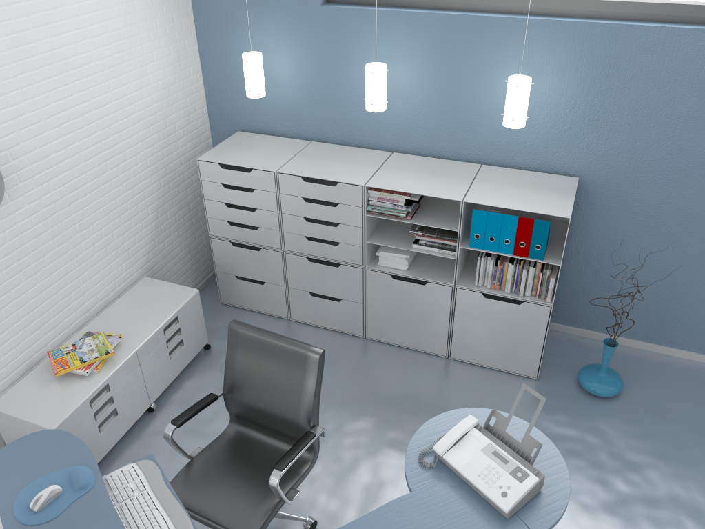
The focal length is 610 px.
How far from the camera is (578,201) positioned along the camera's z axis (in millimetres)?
3692

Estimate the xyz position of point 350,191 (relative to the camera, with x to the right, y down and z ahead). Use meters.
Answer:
(-0.01, -0.43, 3.60)

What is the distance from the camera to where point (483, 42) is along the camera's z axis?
343 centimetres

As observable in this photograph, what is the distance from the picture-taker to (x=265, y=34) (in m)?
3.89

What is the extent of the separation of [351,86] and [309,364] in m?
1.98

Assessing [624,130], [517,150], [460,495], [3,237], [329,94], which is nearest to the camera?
[460,495]

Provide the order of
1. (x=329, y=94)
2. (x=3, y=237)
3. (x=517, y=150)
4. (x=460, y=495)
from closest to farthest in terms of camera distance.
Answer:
(x=460, y=495)
(x=3, y=237)
(x=517, y=150)
(x=329, y=94)

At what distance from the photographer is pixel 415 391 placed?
374 cm

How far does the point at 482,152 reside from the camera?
376 centimetres

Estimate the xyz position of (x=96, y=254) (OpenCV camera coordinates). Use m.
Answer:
(-1.51, -0.06, 3.60)

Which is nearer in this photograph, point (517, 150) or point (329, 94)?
point (517, 150)

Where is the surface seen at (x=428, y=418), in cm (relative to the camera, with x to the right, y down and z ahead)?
(45, 89, 355)

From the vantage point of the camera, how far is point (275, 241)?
13.2 feet

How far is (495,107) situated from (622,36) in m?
0.75

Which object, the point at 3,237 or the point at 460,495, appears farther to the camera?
the point at 3,237

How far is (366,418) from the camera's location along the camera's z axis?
3555 mm

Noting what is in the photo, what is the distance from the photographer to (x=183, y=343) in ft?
12.5

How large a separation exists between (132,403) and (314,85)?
223cm

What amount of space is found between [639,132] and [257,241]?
7.85 ft

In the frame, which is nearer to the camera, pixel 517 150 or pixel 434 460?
pixel 434 460

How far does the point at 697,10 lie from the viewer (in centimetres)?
305

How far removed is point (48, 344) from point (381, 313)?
1973 millimetres

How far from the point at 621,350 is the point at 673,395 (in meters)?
0.45
